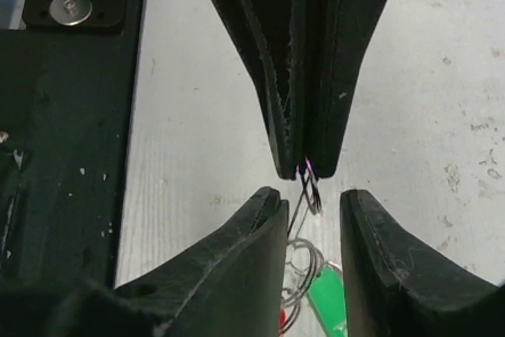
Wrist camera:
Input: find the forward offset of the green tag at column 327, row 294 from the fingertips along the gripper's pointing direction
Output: 44 mm.
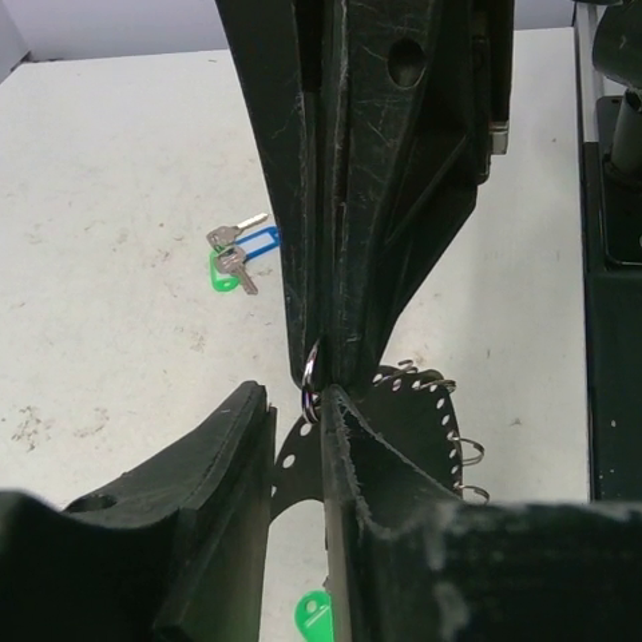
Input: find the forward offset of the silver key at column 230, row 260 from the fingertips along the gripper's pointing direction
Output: 246 mm.
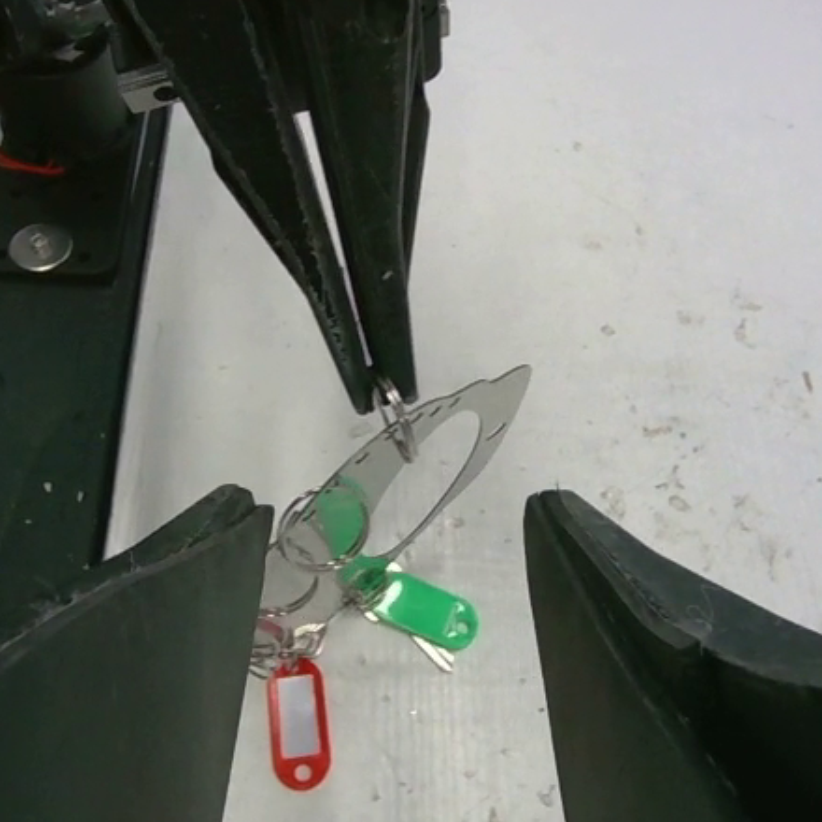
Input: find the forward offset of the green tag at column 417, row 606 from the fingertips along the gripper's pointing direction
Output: 73 mm.
